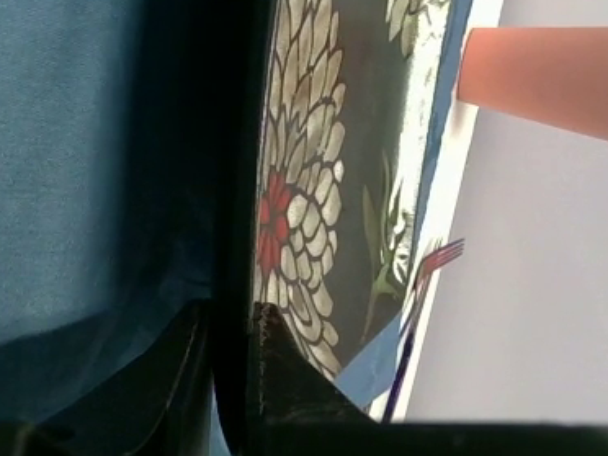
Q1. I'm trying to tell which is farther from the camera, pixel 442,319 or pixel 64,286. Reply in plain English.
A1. That would be pixel 442,319.

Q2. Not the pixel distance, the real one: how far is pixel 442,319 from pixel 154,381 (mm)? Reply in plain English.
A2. Somewhere around 707 mm.

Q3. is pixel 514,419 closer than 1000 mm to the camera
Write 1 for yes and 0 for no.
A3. 1

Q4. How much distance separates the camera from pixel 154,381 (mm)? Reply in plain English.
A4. Approximately 93 mm.

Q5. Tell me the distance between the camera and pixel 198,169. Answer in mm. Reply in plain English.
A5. Its depth is about 153 mm.

